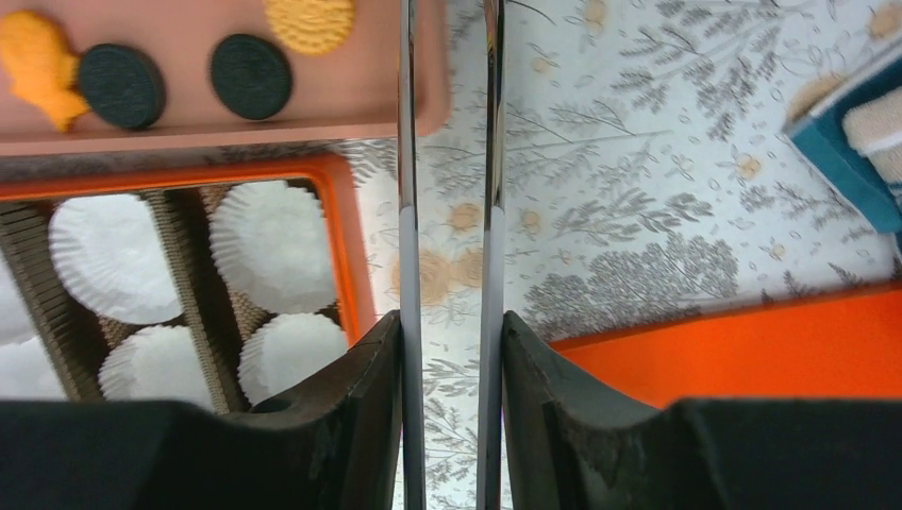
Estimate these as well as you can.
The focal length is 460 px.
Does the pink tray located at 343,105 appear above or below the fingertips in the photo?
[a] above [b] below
[a] above
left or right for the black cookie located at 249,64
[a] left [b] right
[a] left
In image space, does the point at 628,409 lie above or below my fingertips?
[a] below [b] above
[a] below
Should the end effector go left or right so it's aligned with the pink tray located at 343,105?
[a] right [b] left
[b] left
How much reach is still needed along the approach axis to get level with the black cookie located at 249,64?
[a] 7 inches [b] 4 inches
[a] 7 inches
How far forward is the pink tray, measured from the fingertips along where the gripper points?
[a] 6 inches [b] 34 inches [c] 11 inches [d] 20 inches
[a] 6 inches
